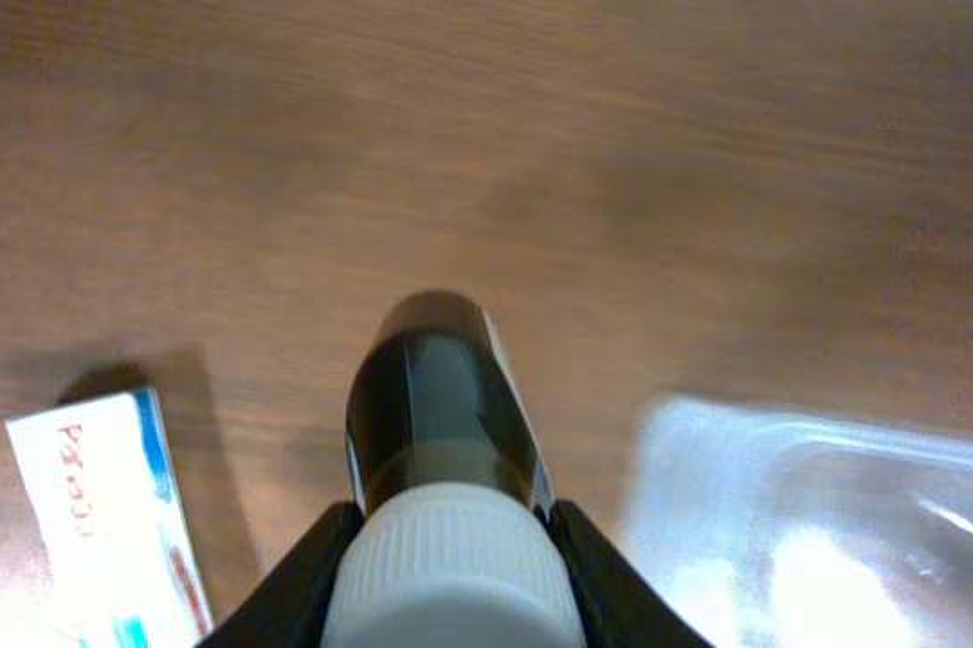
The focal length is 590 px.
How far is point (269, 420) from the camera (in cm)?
26.0
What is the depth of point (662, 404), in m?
0.27
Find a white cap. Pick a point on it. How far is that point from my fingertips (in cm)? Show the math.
Where the fingertips would meet: at (452, 532), depth ≈ 9.5 cm
White cap: at (451, 573), depth ≈ 6.7 cm
Ahead = object depth − fingertip depth = 6.7 − 9.5 = -2.8 cm
Right of the fingertips ≈ 0.0 cm
Down from the fingertips ≈ -0.5 cm
Total distance = √(ahead² + right² + down²) = √((-2.8)² + 0.0² + (-0.5)²) = 2.8 cm
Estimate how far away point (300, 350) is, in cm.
26.0
